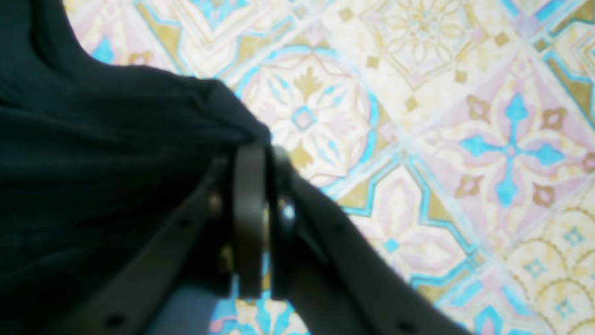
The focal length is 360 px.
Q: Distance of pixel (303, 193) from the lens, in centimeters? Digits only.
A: 9.6
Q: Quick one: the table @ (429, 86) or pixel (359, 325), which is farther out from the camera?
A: table @ (429, 86)
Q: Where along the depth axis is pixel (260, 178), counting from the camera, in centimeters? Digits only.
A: 9.8
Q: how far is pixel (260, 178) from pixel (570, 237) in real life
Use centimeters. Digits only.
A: 21.7
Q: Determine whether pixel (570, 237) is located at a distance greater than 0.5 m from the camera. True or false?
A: False.
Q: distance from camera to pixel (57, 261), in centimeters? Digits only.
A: 18.2
